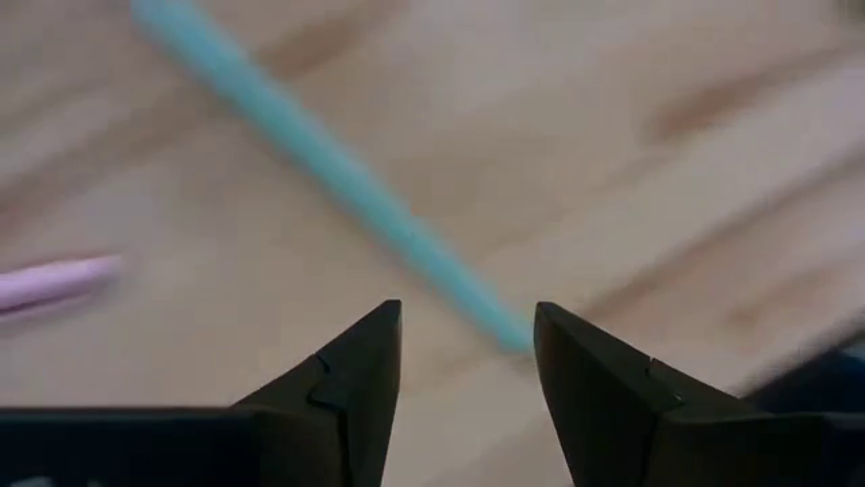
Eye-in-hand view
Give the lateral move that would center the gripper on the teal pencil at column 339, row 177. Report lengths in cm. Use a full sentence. To be in line with the teal pencil at column 339, row 177, the fingertips should slide 4.0cm to the left.
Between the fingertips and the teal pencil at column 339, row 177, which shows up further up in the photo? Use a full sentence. In the photo, the teal pencil at column 339, row 177 appears further up.
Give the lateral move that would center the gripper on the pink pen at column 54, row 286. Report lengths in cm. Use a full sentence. To be in line with the pink pen at column 54, row 286, the fingertips should slide 12.1cm to the left.
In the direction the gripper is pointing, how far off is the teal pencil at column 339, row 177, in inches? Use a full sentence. The fingertips would draw level with the teal pencil at column 339, row 177 after a forward move of 1.5in.
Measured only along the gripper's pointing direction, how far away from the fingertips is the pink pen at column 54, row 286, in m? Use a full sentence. Moving straight along its axis, the tool tip reaches the level of the pink pen at column 54, row 286 after 0.018m.
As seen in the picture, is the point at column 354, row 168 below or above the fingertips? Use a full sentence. In the picture, the point at column 354, row 168 is above the fingertips.
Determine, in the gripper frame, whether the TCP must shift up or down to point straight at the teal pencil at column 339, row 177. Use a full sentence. To aim directly at the teal pencil at column 339, row 177, the end effector must shift, in its own frame, up.
